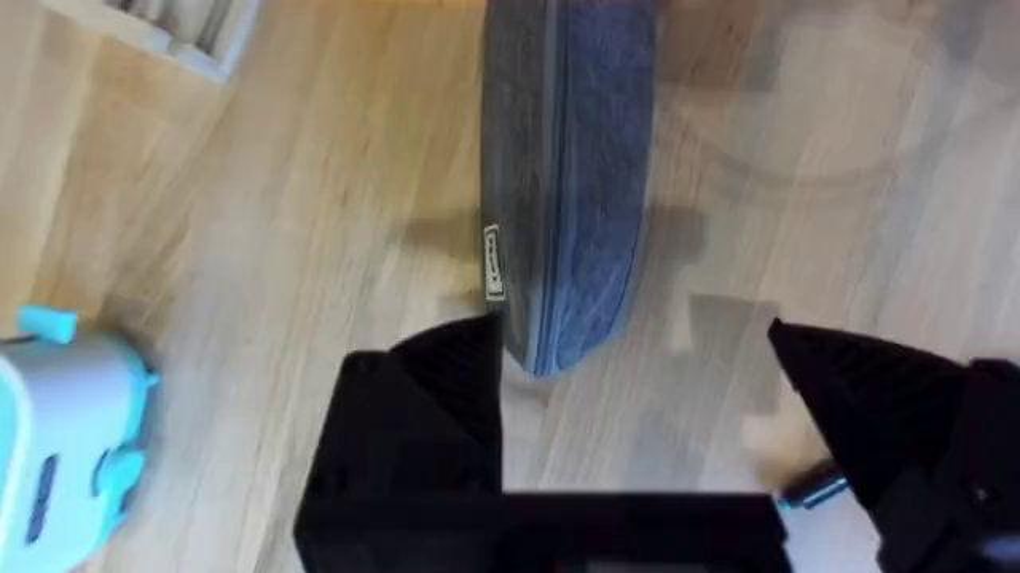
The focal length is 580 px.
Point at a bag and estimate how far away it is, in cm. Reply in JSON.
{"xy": [568, 46], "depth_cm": 23.3}
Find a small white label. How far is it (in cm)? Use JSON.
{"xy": [494, 272], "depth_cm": 28.4}
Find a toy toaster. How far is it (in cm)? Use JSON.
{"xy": [80, 379], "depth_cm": 28.5}
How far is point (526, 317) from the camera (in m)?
0.252
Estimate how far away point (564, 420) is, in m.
0.327
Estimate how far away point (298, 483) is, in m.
0.342
